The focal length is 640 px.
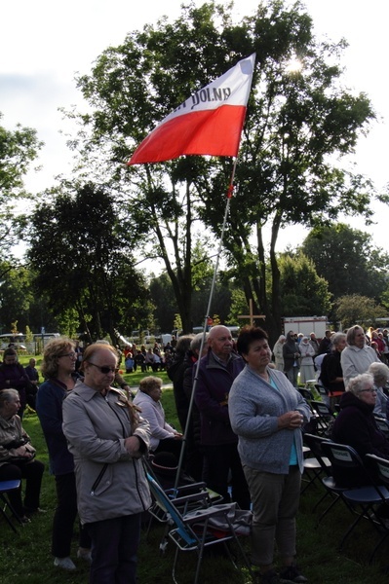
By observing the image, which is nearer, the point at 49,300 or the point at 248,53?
the point at 248,53

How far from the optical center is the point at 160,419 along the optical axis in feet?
23.9

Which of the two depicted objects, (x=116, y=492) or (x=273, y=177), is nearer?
(x=116, y=492)

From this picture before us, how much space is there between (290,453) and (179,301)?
25.5 metres

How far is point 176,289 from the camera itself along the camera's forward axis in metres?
30.4

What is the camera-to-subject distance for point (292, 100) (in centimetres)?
2455

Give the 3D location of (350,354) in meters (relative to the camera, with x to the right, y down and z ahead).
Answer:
(2.18, 0.88, 8.91)

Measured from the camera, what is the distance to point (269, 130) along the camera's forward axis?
84.3 ft

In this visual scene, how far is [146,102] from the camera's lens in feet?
86.9

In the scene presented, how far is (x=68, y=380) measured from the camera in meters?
5.61

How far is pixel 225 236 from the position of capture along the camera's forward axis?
82.6ft

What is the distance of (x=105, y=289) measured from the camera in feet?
102

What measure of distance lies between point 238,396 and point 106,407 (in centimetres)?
117

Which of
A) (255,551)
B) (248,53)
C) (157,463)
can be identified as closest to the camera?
(255,551)

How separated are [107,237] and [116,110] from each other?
5723mm

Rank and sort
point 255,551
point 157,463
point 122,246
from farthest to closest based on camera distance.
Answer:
point 122,246, point 157,463, point 255,551

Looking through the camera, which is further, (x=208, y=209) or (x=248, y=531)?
(x=208, y=209)

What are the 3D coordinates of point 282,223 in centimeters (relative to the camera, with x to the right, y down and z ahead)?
(364, -285, 2652)

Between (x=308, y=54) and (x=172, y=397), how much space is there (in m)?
14.5

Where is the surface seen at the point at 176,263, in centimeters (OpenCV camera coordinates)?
(-84, -137, 3045)

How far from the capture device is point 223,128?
695 centimetres

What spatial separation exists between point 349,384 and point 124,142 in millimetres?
26162

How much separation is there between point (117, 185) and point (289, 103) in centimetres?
1032
